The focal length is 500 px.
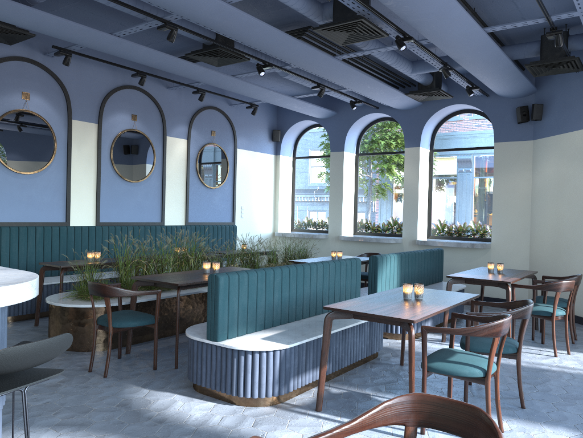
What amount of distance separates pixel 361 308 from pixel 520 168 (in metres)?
5.80

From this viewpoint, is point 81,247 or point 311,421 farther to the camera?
point 81,247

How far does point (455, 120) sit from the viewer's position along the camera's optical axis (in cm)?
930

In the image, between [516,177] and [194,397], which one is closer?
[194,397]

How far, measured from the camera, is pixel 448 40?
5.62m

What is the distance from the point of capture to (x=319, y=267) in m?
4.81

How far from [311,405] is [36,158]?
525cm

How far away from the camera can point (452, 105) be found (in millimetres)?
8894

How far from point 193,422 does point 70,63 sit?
5.21 meters

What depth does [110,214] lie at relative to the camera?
7808mm

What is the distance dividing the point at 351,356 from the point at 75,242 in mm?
4656

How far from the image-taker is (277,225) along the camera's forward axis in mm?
11104

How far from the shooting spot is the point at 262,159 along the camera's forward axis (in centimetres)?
1075

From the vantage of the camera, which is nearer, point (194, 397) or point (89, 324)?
point (194, 397)

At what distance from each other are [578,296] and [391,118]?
4743 millimetres

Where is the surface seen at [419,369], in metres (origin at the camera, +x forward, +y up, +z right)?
(4.69, -1.39, 1.19)

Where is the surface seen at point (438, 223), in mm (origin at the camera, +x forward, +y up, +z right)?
(9480, -91, 2763)

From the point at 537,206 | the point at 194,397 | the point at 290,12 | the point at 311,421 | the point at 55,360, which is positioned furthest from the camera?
the point at 537,206

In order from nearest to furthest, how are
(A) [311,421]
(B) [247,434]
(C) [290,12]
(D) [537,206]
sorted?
(B) [247,434], (A) [311,421], (C) [290,12], (D) [537,206]

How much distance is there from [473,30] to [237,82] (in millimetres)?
3730

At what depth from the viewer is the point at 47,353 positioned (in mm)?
1809

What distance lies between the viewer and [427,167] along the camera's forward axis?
9506mm

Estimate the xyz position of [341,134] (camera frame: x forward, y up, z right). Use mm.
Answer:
(10155, 1689, 1013)
